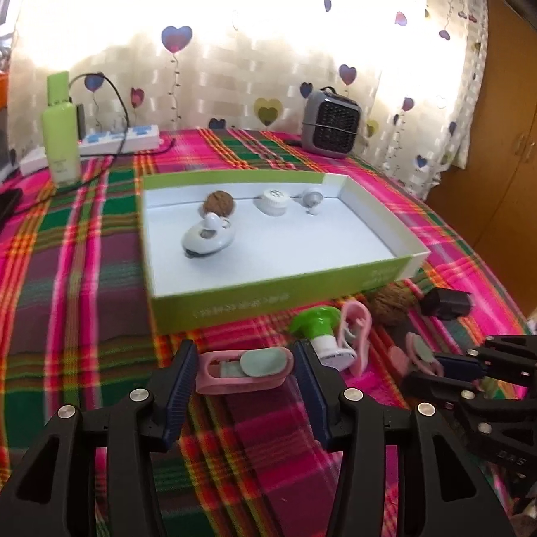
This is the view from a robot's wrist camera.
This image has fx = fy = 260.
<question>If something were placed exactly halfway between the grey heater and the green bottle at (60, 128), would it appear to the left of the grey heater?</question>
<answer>yes</answer>
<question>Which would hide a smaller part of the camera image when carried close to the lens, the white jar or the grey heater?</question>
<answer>the white jar</answer>
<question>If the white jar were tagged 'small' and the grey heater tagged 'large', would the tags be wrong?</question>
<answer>no</answer>
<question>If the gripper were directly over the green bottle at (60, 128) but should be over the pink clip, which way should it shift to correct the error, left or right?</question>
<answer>right</answer>
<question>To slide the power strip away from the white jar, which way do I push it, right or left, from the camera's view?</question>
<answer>left</answer>
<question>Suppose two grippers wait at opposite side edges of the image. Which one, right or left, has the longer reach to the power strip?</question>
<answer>right</answer>
